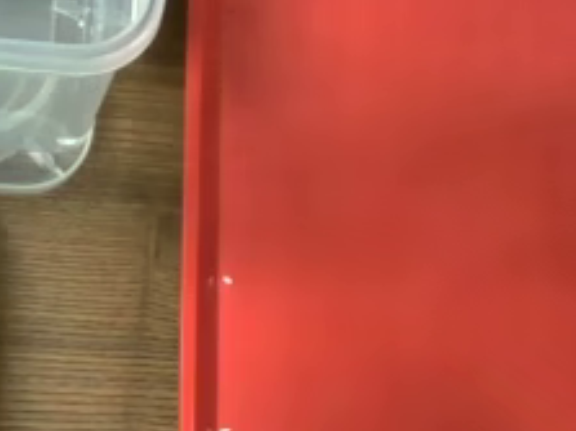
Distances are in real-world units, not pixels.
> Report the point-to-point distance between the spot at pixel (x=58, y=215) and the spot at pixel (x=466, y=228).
approximately 15.2 cm
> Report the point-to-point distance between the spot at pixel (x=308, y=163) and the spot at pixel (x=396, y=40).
approximately 6.4 cm
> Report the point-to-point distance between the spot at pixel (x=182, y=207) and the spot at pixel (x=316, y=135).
approximately 5.8 cm
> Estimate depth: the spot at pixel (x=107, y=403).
approximately 27.1 cm
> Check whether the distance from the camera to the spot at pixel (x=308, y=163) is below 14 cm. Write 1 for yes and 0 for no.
0
